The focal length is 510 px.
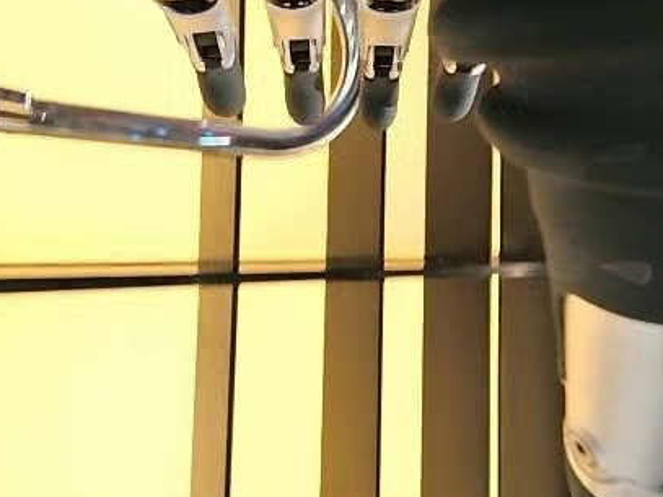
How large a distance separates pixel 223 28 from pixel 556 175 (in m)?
0.110

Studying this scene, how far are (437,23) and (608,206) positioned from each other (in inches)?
1.04

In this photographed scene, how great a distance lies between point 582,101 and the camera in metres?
0.049

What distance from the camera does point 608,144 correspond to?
0.049m

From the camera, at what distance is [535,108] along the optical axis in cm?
5.2

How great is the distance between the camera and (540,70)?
0.161ft

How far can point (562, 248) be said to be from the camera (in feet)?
0.203

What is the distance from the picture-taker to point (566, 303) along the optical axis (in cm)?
6.8

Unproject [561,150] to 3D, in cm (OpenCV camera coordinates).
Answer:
(2.3, -1.0, 5.2)

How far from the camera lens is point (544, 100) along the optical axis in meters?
0.051

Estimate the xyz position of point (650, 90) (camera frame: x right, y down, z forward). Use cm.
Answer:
(2.8, -1.4, 4.5)

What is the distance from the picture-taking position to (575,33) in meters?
0.045

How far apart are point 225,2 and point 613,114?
3.97 inches

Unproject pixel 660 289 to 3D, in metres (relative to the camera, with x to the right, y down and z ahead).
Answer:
(0.037, 0.004, 0.058)

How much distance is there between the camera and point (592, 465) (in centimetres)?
8.3
